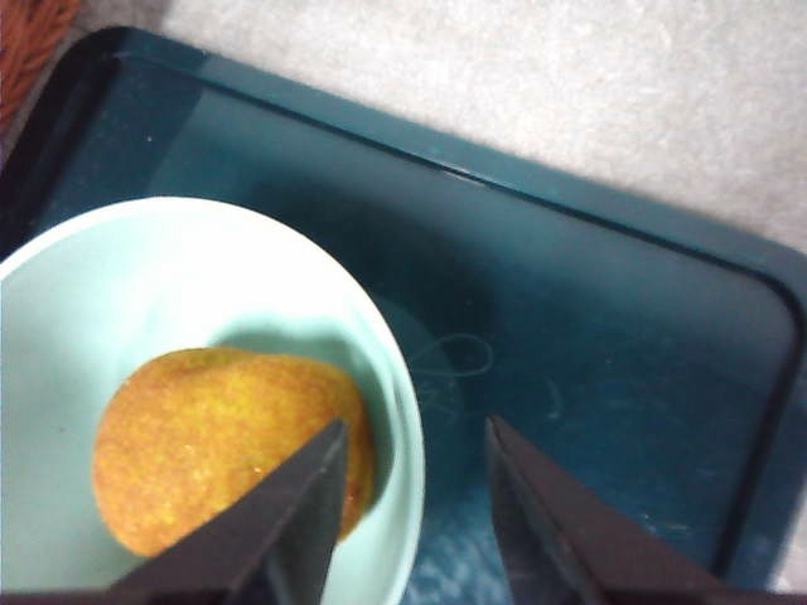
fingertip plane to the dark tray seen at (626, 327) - 0.048 m
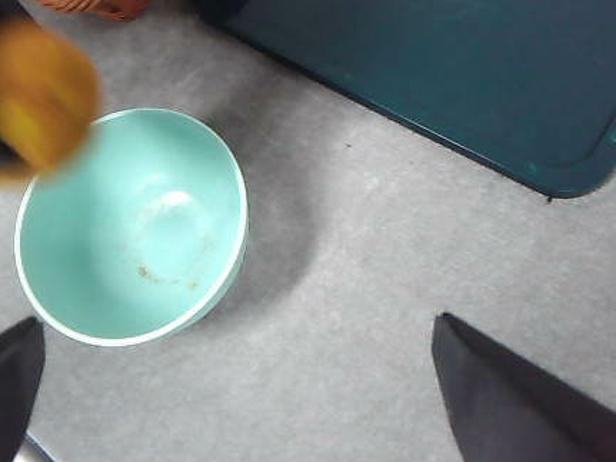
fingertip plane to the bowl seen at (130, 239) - 0.223 m
